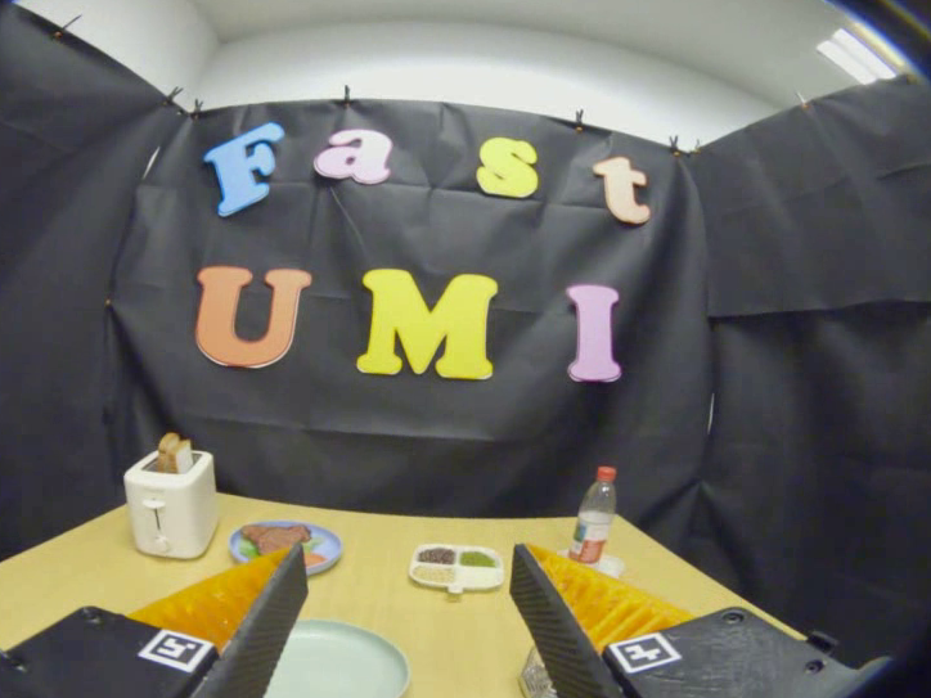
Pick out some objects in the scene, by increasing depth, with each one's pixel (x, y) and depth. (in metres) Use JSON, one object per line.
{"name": "white toaster", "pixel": [171, 516], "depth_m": 0.508}
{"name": "plastic bottle", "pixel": [597, 512], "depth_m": 0.609}
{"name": "white divided sauce dish", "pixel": [457, 570], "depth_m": 0.629}
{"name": "steak", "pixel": [279, 537], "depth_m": 0.649}
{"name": "blue plate", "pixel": [323, 543], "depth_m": 0.691}
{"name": "colorful foam letter", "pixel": [238, 163], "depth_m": 1.003}
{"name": "colorful foam letter", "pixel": [216, 338], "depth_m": 1.009}
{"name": "colorful foam letter", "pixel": [620, 180], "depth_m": 1.035}
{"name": "colorful foam letter", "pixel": [361, 156], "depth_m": 1.043}
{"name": "colorful foam letter", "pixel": [506, 169], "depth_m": 1.055}
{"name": "colorful foam letter", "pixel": [594, 361], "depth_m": 1.067}
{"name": "colorful foam letter", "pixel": [459, 318], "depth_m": 1.083}

